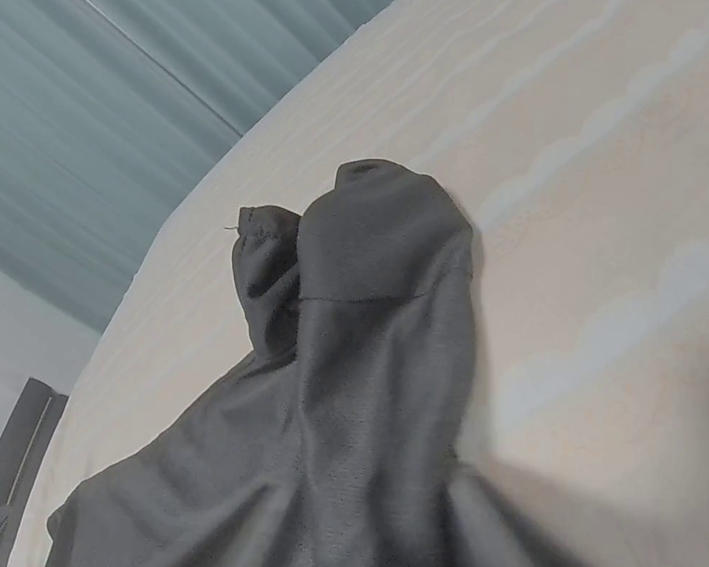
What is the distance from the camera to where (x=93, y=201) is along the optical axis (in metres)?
1.512

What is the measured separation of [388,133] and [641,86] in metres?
0.174

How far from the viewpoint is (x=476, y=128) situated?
0.185 meters

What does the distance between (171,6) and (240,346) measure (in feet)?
4.680

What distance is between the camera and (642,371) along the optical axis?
0.075 m

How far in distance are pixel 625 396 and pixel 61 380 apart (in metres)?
2.504

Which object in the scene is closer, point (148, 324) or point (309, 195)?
point (309, 195)

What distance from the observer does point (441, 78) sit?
0.260 meters

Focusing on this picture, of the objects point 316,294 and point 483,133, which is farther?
point 483,133

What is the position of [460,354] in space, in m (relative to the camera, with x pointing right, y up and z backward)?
(0.030, -0.020, -0.102)

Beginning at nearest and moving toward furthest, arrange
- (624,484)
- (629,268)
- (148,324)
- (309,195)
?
(624,484)
(629,268)
(309,195)
(148,324)

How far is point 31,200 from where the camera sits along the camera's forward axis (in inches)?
57.60

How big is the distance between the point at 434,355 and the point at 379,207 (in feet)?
0.185

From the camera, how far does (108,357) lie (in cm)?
56.3

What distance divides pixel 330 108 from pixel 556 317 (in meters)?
0.434

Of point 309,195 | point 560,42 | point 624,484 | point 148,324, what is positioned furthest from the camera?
point 148,324

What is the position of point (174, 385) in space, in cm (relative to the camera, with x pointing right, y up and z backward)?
(-14.2, -8.0, -27.0)

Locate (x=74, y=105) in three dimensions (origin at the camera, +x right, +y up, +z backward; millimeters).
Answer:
(-1160, 729, -1214)

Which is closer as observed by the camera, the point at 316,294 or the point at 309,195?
the point at 316,294

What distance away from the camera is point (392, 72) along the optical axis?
1.185 feet

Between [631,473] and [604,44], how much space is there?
0.200 meters

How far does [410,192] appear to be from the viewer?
0.135 metres

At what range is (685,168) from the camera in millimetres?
90
